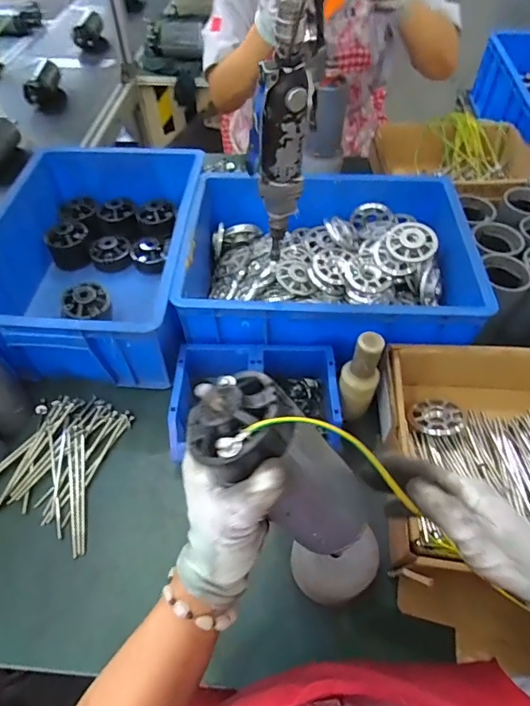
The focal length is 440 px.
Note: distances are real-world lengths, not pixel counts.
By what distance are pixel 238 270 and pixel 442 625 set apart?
1.814ft

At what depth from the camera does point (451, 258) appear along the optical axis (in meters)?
0.653

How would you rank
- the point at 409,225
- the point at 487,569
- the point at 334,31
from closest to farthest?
the point at 487,569 → the point at 409,225 → the point at 334,31

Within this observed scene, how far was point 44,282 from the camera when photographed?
76.6 centimetres

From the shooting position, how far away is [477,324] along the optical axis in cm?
56.6

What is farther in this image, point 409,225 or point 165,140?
point 165,140

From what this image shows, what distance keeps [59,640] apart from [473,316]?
1.936 feet

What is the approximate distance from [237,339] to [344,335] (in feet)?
0.482

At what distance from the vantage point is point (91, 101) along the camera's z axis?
1348 mm

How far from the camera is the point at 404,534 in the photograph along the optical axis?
0.449 meters

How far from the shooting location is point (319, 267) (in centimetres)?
70.6

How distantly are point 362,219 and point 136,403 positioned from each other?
47.5 cm

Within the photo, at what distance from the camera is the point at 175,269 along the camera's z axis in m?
0.590

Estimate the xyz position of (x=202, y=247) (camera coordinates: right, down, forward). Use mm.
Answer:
(-99, -167, 697)

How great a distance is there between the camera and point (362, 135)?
3.621 feet

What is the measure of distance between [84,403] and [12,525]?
0.577 feet

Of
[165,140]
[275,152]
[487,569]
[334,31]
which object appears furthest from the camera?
[165,140]

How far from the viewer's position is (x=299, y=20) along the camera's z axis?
1.042ft

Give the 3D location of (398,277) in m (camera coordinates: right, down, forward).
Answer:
(0.215, -0.122, 0.723)

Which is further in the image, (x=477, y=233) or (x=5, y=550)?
(x=477, y=233)

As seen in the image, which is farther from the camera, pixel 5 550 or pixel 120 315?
pixel 120 315

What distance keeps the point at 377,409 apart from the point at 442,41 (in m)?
0.724

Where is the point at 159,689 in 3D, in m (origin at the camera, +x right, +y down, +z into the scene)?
(-0.072, 0.231, 0.304)
